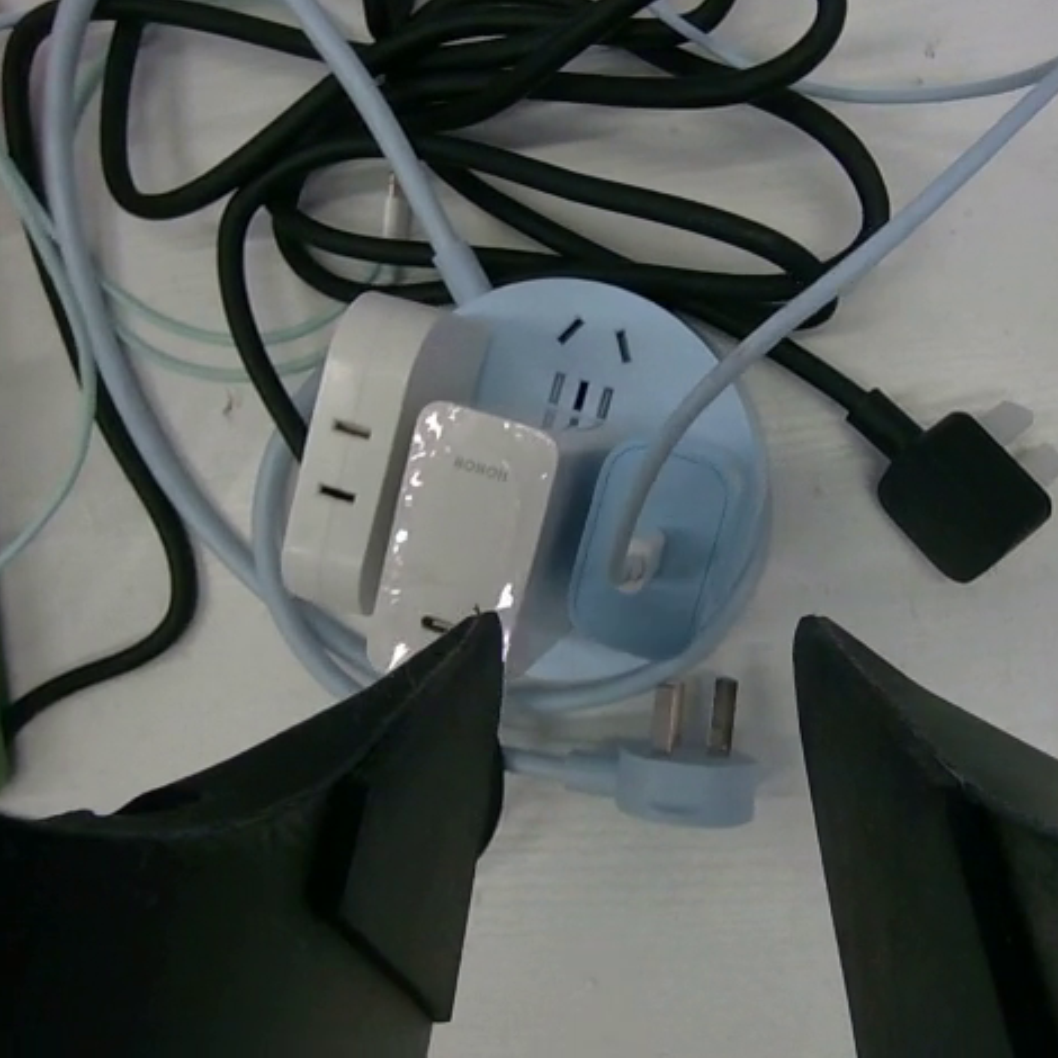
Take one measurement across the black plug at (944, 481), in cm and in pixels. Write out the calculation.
Physical span ≈ 5.1 cm
Edge pixels: (865, 401), (1011, 548)
Span in pixels = sqrt((1011 - 865)^2 + (548 - 401)^2) = 207 px
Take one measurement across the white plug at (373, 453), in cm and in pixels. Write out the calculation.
Physical span ≈ 6.0 cm
Edge pixels: (323, 605), (423, 306)
Span in pixels = sqrt((423 - 323)^2 + (605 - 306)^2) = 315 px
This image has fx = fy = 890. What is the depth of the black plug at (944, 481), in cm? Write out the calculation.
Depth = focal length * physical span / span in pixels = 890 * 5.1 / 207 = 21.9 cm
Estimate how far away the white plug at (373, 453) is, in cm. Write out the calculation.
Depth = focal length * physical span / span in pixels = 890 * 6.0 / 315 = 17.0 cm
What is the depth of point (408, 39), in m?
0.23
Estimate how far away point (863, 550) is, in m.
0.24
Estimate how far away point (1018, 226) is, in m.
0.23
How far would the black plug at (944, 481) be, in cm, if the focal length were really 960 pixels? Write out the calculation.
Depth = focal length * physical span / span in pixels = 960 * 5.1 / 207 = 23.7 cm
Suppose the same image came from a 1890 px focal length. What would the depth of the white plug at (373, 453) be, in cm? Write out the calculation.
Depth = focal length * physical span / span in pixels = 1890 * 6.0 / 315 = 36.0 cm
